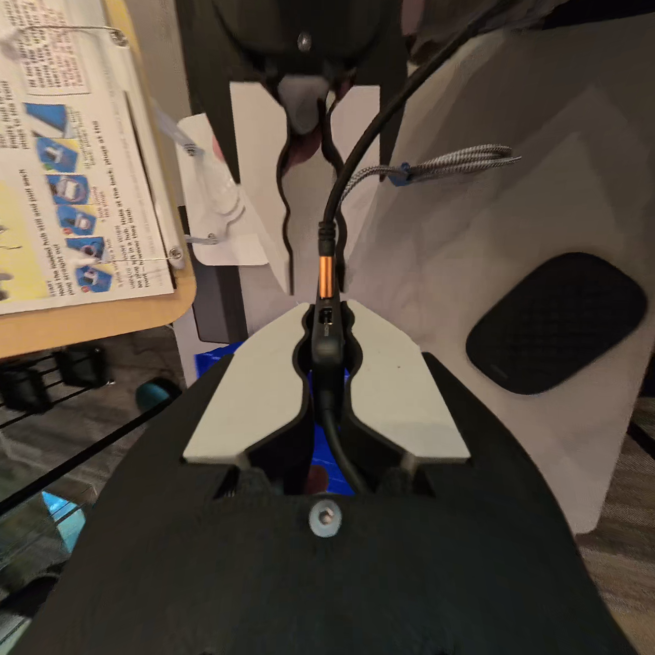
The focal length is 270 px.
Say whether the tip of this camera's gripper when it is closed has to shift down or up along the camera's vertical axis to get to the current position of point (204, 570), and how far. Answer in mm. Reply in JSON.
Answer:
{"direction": "down", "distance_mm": 49}

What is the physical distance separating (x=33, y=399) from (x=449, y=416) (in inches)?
88.95

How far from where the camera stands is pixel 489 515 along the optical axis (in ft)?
0.173

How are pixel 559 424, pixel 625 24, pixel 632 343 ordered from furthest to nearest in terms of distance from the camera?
pixel 559 424 → pixel 632 343 → pixel 625 24

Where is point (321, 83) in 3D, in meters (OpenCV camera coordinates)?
(-0.003, -0.124, 0.139)

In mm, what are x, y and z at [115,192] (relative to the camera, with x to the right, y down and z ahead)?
(-212, -135, 275)

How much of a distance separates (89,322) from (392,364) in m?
0.341

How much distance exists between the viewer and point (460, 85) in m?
0.315

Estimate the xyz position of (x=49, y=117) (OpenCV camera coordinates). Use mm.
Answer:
(-252, -190, 250)

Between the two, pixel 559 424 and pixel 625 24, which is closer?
pixel 625 24

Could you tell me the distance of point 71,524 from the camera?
2792 mm

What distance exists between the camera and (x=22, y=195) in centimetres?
25.2

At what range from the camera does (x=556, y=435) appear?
39.3 cm

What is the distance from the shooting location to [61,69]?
0.792 feet

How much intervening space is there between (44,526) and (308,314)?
15.927 feet

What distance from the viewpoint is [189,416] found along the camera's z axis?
0.236ft

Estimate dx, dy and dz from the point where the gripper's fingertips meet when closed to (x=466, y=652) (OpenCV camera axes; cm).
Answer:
(1.8, 5.3, -10.6)

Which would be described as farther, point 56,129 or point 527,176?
point 527,176

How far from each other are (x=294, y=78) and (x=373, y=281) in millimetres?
297

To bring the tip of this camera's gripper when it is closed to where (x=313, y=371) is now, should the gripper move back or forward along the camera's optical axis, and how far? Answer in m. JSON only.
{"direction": "back", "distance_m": 0.050}

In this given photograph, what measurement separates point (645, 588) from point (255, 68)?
2.121 meters

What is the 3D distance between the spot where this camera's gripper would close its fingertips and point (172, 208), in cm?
25.3

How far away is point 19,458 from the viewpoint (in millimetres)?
2884

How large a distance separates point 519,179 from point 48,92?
0.482m

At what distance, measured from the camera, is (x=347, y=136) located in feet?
0.443

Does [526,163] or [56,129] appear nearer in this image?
[56,129]

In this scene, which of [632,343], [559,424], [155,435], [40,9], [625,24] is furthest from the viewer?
[559,424]
